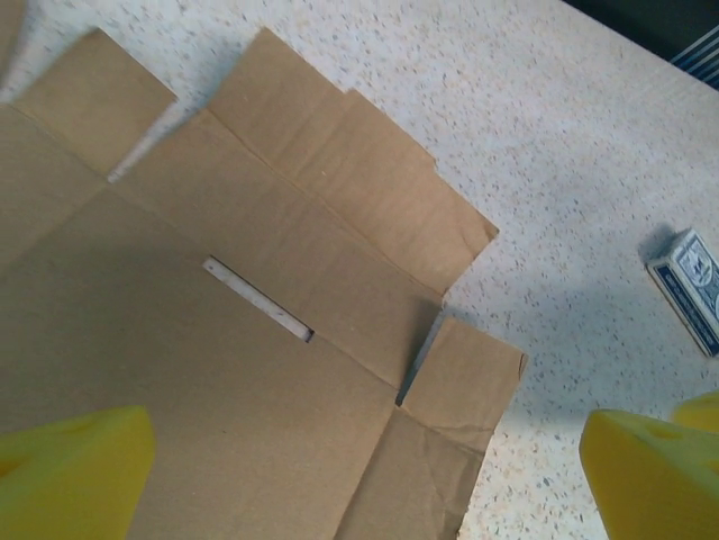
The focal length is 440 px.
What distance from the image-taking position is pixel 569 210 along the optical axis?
330 millimetres

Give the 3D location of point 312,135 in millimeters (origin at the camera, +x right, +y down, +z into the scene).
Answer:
(-23, -67, 218)

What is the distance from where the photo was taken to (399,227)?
0.749ft

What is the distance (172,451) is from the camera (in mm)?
163

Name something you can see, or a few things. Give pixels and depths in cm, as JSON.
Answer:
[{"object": "sheet", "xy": [225, 371], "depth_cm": 18.1}, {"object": "blue box", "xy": [688, 287], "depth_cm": 33.5}]

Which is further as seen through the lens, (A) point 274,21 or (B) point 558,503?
(A) point 274,21

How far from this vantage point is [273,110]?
21.4 centimetres

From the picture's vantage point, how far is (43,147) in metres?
0.179

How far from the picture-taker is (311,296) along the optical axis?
21.0 cm

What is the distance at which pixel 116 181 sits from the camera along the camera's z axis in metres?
0.188

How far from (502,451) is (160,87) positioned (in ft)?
0.806

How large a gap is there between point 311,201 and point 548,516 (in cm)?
20.7

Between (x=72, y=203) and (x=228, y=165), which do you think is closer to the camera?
(x=72, y=203)

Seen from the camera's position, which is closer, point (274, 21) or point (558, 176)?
point (274, 21)

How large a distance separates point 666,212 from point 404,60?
28.4 centimetres

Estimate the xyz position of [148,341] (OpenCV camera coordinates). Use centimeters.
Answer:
(-8.3, 2.8, 17.2)

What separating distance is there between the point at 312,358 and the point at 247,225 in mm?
69

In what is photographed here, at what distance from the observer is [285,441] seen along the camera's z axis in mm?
182
